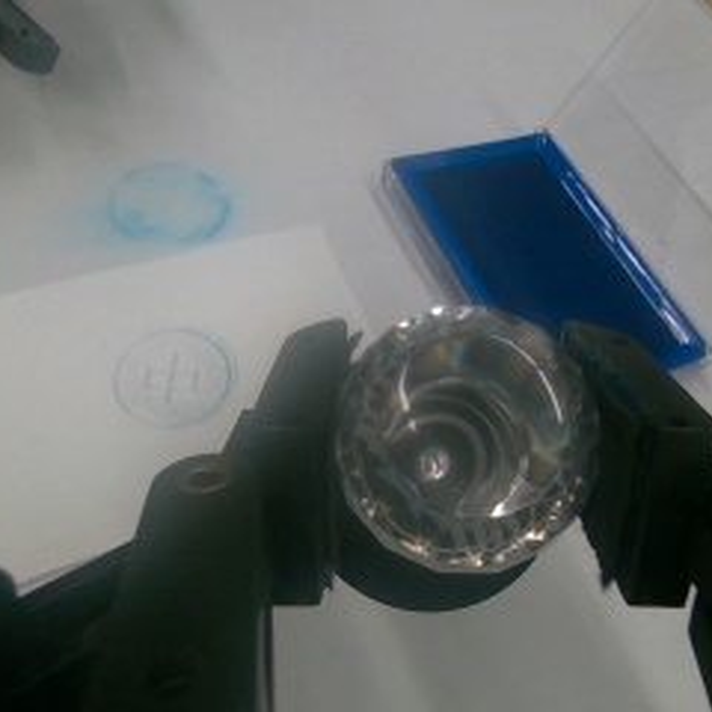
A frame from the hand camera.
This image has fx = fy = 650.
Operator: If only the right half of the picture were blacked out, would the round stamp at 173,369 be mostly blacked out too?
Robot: No
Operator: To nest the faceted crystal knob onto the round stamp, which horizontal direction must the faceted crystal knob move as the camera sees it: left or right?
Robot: Left
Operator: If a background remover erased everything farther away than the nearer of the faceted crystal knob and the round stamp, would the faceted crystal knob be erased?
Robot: No
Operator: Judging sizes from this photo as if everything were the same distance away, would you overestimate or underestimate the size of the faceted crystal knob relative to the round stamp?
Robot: Overestimate
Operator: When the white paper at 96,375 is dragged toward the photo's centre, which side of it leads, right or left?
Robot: Right
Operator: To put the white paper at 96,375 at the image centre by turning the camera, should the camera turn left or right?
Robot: Left
